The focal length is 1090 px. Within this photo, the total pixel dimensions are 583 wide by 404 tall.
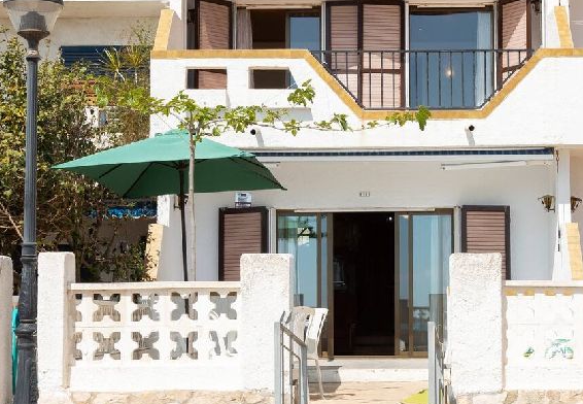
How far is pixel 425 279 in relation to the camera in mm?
16188

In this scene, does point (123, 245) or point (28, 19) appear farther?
point (123, 245)

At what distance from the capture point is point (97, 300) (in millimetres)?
9862

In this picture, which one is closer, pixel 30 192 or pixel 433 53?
pixel 30 192

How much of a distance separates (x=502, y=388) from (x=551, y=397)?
0.40 metres

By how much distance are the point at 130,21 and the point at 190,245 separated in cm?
525

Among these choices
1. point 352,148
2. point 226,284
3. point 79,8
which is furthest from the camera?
point 79,8

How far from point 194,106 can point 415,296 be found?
560cm

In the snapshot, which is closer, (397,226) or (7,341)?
(7,341)

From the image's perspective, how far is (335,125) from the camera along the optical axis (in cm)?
1522

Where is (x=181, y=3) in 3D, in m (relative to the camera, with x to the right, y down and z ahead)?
(-1.63, -2.96, 16.45)

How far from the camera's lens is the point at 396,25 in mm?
17176

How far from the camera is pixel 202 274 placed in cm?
1606

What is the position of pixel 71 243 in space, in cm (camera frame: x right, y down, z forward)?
(-295, 56, 1486)

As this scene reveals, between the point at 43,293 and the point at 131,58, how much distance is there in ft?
30.3

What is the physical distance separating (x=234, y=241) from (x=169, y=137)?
427cm

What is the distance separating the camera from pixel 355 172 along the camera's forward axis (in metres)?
16.1

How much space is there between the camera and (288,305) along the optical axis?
28.4 ft

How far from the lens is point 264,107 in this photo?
46.8ft

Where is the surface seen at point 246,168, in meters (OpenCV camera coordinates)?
(-0.50, -0.37, 12.30)

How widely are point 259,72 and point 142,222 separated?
2872mm

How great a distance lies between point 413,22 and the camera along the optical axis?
17.6 m

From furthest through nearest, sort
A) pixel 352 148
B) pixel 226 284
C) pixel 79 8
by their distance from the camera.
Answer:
1. pixel 79 8
2. pixel 352 148
3. pixel 226 284
